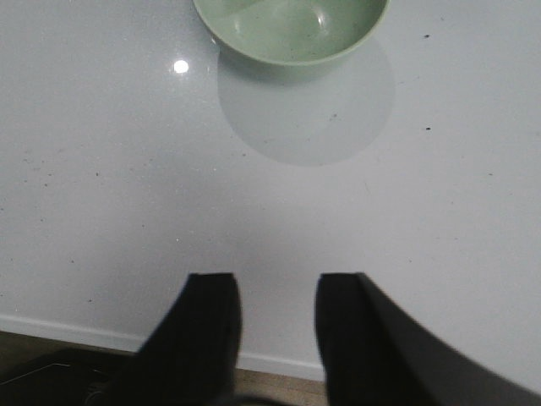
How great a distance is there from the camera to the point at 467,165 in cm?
30.9

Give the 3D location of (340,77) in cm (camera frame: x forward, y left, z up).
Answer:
(32.6, -5.7, 9.0)

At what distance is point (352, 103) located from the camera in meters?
0.32

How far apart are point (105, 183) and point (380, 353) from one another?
25.7cm

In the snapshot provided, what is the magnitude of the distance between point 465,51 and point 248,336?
0.904 ft

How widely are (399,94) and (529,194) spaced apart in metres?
0.12

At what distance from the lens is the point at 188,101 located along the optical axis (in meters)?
0.32

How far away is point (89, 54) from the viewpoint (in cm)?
32.3

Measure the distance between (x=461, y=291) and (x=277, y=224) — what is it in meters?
0.13

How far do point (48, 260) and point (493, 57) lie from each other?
0.36 m

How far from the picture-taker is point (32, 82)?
31.5 cm

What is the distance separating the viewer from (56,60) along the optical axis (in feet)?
1.05

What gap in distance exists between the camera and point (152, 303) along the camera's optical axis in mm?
275

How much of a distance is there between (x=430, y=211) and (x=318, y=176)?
0.273 ft

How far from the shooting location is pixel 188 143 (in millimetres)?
306

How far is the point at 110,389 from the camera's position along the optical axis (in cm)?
7.3

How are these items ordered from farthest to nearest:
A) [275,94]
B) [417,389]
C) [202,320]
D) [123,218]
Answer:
[275,94] > [123,218] > [202,320] > [417,389]

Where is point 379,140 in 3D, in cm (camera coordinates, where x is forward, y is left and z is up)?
(31.2, -8.3, 3.9)

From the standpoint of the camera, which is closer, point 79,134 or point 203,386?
point 203,386

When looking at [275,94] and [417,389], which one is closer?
[417,389]

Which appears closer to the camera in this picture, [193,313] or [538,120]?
[193,313]

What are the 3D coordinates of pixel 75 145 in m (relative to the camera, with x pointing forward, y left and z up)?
(0.302, 0.139, 0.034)

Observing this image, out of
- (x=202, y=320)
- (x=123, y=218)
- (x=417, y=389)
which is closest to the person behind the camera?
(x=417, y=389)
